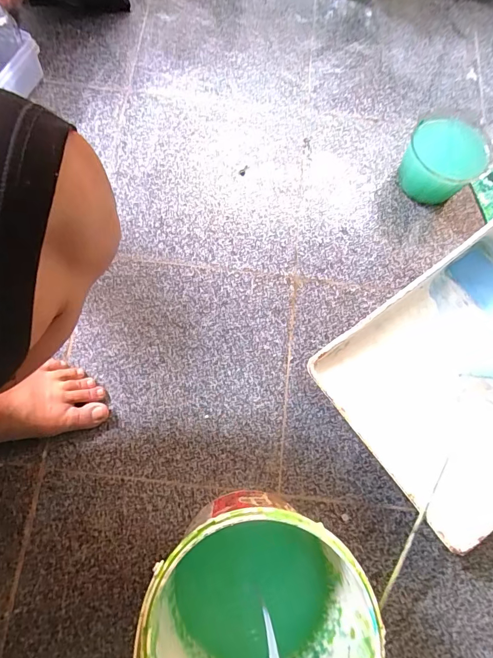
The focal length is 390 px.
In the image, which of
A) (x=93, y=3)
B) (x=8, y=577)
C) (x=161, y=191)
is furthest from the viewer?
(x=93, y=3)

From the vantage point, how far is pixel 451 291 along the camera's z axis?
22.48 inches

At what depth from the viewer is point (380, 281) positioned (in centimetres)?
59.1

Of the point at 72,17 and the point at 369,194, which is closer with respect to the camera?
the point at 369,194

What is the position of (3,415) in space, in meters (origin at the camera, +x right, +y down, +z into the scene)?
(-0.287, 0.102, 0.450)

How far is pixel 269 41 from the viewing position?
711mm

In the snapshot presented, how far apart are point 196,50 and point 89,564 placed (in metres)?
0.818

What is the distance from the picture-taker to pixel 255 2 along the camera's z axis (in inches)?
28.96

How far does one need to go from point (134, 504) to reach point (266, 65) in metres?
0.732

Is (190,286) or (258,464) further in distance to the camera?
(190,286)

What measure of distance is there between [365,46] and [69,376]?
74.8 centimetres

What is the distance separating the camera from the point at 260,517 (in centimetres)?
31.8

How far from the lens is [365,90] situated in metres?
0.690

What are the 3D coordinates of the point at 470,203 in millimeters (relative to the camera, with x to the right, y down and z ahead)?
(354, -198, 635)

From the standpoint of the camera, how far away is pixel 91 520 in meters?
0.475

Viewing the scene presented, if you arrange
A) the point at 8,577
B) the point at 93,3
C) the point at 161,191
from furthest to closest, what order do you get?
the point at 93,3 → the point at 161,191 → the point at 8,577

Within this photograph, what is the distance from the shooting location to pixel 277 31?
2.364 ft

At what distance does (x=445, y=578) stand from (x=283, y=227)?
0.515 m

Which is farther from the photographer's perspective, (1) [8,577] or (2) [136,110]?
(2) [136,110]

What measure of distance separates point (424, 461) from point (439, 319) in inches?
7.84

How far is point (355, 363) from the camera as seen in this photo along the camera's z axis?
1.685 ft

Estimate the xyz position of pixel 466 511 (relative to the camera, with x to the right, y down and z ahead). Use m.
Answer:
(0.249, 0.207, 0.445)

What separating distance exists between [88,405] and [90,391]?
1.8cm
